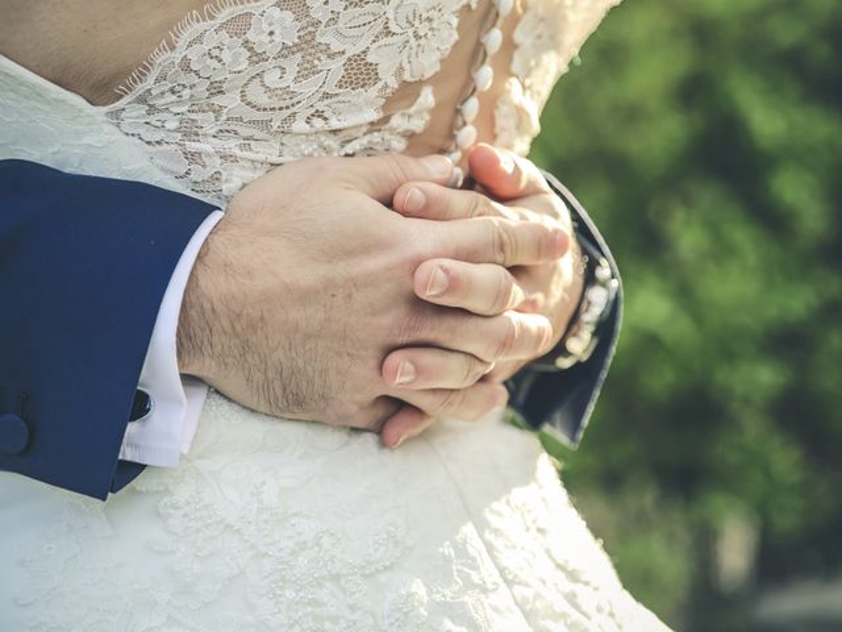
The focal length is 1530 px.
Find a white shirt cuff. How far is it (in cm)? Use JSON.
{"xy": [167, 379], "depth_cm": 60.1}
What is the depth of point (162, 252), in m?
0.599
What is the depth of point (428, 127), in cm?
67.2
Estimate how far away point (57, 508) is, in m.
0.602
